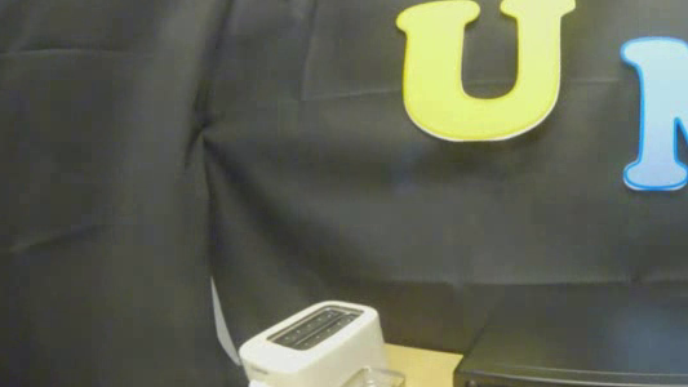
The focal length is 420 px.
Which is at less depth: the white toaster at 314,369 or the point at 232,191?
The white toaster at 314,369
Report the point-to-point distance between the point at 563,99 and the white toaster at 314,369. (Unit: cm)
60.6 centimetres
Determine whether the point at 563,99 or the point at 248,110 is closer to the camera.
The point at 563,99
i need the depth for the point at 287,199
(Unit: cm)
91.6 centimetres
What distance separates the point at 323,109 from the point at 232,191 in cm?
32.8 centimetres
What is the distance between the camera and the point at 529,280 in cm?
66.1 centimetres
